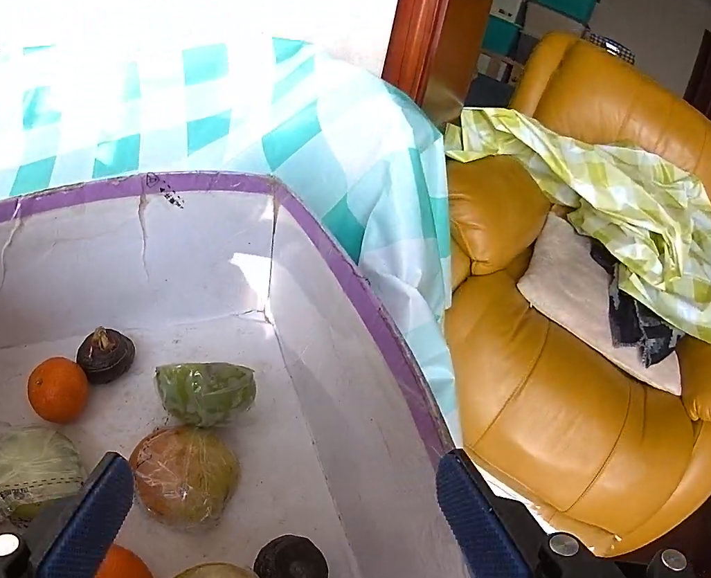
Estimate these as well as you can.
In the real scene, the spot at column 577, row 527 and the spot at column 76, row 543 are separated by 887 mm, point to point.
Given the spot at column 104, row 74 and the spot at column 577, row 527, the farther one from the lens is the spot at column 577, row 527.
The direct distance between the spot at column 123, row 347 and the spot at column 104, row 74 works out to 395 mm.
